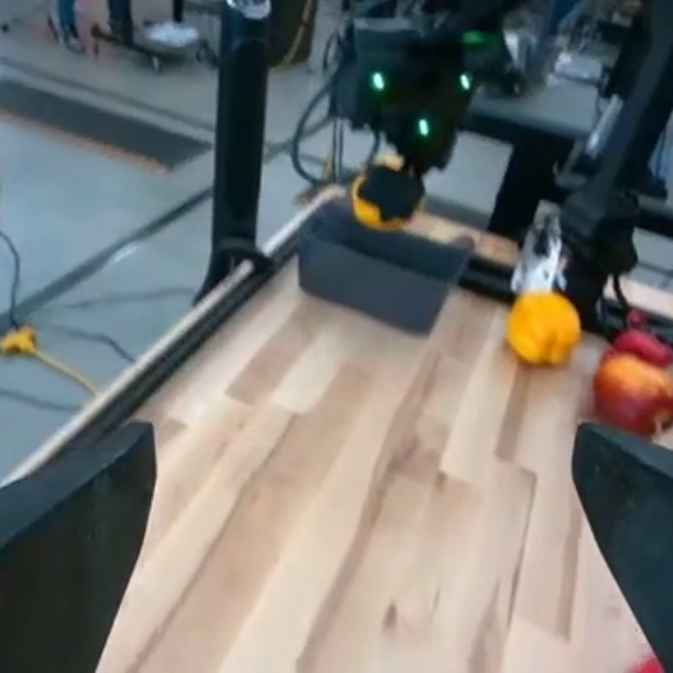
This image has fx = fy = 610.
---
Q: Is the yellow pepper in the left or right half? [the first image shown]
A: right
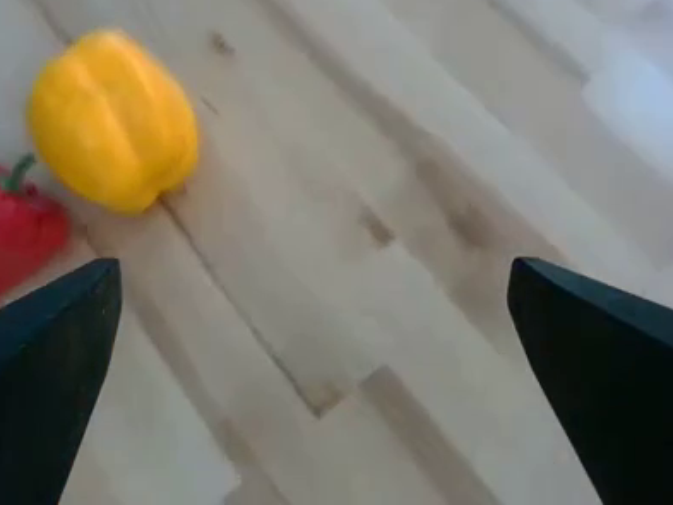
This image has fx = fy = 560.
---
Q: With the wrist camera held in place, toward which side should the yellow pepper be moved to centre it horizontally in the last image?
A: right
